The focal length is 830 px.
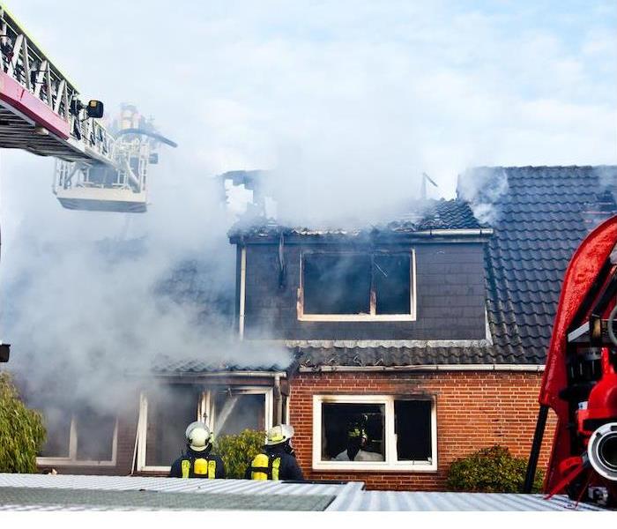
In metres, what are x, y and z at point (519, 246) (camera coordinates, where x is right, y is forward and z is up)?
(3.86, 15.23, 0.33)

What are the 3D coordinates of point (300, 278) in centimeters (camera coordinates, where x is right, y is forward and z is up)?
(-14, 1393, -23)

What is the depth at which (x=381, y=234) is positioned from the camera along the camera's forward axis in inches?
540

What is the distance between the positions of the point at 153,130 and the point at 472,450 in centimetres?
725

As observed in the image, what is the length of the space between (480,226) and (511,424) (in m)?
3.27

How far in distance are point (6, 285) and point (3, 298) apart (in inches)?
14.2

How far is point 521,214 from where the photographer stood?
52.4 feet

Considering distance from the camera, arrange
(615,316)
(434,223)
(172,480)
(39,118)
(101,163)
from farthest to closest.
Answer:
(434,223) > (101,163) > (39,118) > (172,480) > (615,316)

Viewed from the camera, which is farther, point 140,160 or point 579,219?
point 579,219

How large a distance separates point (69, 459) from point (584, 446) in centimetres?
990

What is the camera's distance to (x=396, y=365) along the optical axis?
42.0 ft

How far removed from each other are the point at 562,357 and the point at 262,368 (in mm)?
7017

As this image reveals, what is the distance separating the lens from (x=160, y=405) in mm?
13164

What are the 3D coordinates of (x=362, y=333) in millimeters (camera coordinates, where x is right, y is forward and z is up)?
(886, 13625, -1131)

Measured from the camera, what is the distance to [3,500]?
4473 millimetres

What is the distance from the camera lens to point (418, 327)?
1361 cm

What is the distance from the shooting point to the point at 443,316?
1367cm

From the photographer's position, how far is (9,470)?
34.9 feet

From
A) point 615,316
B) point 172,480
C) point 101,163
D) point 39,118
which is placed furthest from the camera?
point 101,163

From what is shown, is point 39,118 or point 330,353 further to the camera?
point 330,353

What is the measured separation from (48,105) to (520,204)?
10.3m

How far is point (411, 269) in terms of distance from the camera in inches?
547

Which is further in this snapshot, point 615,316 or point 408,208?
point 408,208
